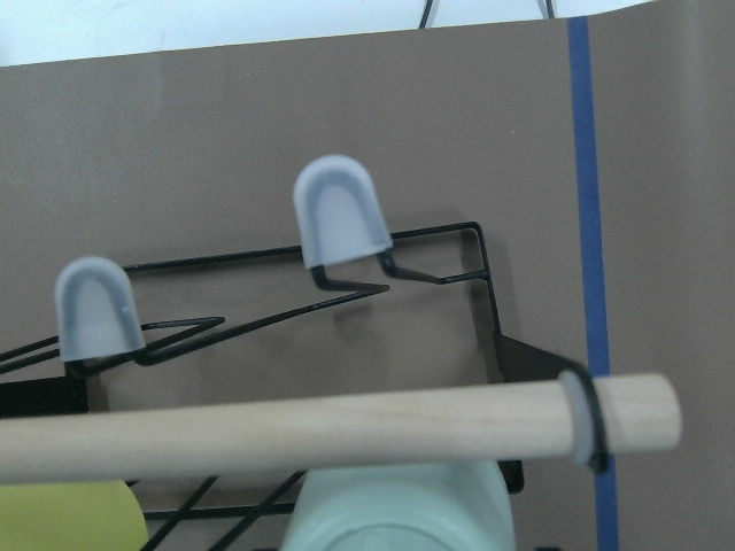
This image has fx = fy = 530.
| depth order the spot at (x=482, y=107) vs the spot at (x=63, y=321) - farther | The spot at (x=482, y=107) |
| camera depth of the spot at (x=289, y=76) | 29.5 cm |
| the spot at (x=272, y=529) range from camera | 27.8 cm |
